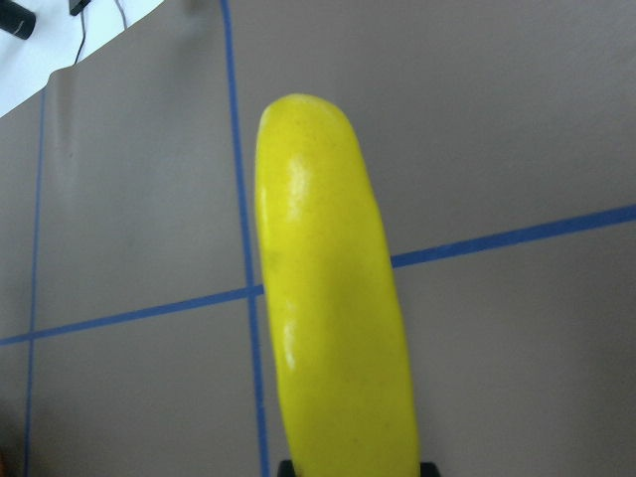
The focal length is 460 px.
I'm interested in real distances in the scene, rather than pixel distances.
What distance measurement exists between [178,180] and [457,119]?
0.334 meters

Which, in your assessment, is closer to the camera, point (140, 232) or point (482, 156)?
point (482, 156)

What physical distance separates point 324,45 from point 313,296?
38.1 cm

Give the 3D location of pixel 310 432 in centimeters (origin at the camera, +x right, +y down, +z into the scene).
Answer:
(-0.2, 4.9, 11.6)

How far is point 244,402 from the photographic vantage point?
44.9 cm

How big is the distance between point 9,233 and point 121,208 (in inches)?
13.08

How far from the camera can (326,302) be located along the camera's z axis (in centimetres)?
12.2

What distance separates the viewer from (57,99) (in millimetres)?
713

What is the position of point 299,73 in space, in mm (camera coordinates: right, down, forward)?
(-19, -165, 461)

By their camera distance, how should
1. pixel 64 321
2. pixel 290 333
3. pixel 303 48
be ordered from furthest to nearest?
pixel 64 321 > pixel 303 48 > pixel 290 333

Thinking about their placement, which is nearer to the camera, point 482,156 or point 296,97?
point 296,97

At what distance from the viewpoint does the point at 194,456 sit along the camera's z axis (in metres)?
0.478

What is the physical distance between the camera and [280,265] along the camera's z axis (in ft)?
0.430

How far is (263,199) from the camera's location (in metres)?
0.141

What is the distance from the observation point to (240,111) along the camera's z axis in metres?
0.503

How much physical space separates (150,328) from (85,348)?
138mm

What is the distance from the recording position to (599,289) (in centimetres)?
29.1

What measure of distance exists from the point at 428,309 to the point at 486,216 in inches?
3.24

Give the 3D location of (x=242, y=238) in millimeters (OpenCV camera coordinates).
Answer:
(-78, 1, 477)

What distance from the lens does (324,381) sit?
0.382 ft

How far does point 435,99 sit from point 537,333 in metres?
0.194

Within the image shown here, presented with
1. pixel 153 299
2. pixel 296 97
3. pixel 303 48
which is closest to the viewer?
pixel 296 97
